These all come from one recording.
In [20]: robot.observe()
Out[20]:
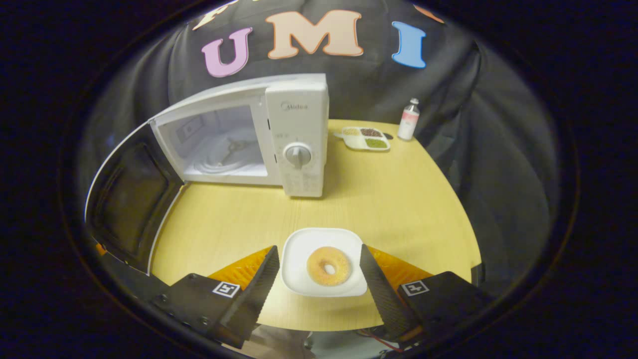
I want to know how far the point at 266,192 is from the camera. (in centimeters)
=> 36
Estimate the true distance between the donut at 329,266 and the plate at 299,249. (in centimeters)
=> 6
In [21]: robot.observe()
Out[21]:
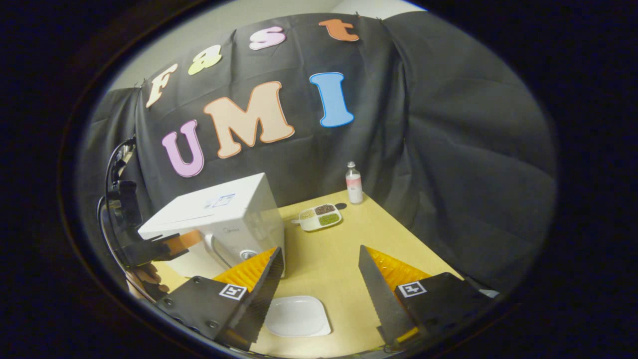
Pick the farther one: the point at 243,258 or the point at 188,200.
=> point at 188,200
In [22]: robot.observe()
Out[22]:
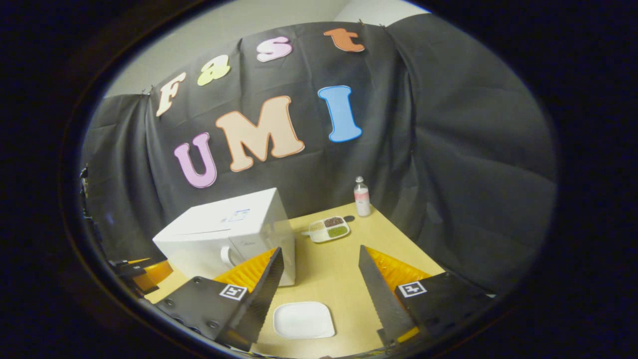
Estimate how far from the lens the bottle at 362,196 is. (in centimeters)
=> 61
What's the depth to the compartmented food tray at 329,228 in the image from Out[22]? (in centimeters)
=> 61
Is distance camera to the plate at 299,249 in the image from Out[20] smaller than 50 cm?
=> Yes.
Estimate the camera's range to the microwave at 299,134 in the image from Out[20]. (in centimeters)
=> 22
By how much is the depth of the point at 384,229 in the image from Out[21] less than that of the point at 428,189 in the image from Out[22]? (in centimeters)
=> 26
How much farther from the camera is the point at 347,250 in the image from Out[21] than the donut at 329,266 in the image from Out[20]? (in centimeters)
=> 19
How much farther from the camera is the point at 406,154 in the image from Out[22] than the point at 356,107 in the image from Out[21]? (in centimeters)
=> 10
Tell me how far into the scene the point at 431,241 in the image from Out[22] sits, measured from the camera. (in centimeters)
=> 75
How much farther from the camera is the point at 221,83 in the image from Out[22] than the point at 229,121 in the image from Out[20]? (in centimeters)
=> 8
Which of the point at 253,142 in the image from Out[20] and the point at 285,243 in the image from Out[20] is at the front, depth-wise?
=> point at 285,243 in the image from Out[20]
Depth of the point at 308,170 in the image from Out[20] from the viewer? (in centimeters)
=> 28
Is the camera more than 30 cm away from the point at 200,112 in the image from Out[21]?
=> Yes.
